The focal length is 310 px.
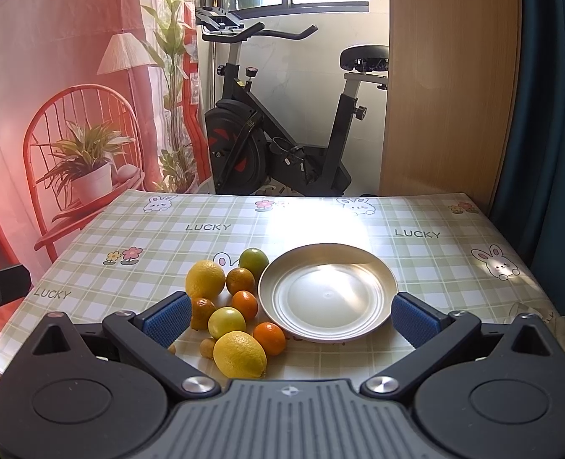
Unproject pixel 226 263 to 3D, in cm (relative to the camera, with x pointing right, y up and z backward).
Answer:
(-9.4, -5.6, -51.4)

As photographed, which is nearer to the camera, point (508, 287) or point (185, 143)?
point (508, 287)

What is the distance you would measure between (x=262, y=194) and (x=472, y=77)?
3.843ft

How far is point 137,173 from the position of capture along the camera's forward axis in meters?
0.912

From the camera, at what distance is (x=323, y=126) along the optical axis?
58.76 inches

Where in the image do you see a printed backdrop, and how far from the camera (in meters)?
(40, 87), 0.538 meters

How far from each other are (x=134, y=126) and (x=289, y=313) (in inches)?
30.63

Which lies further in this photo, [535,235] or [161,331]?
[535,235]

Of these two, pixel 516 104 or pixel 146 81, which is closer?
pixel 516 104

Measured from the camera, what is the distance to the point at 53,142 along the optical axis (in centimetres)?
62.3

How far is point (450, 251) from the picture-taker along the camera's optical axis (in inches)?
19.57

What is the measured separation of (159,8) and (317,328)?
109.8 cm

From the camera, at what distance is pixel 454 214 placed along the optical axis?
598mm

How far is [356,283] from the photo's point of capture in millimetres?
450

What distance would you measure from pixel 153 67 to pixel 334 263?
88.3 centimetres

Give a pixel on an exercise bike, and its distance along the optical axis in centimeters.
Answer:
[275,129], 127.4 centimeters

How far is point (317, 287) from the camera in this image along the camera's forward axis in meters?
0.450

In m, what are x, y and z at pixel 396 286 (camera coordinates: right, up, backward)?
(0.155, -0.078, -0.405)

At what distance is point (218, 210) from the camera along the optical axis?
661 millimetres
